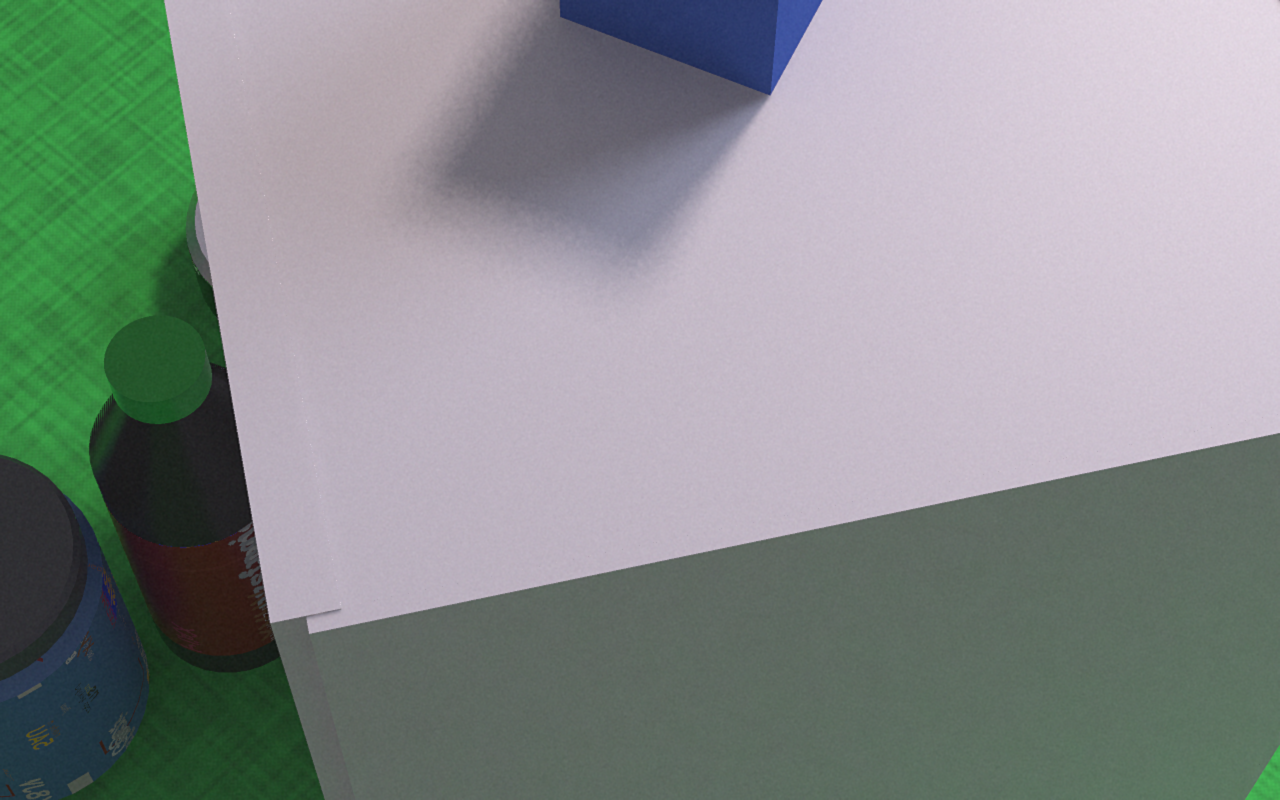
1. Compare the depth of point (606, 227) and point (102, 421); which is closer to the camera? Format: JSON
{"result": "point (606, 227)"}
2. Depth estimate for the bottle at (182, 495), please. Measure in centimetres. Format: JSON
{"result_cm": 73.8}
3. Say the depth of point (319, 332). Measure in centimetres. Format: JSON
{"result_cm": 47.6}
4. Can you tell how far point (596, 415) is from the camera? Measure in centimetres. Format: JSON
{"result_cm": 46.7}
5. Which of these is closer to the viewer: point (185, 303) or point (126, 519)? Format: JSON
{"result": "point (126, 519)"}
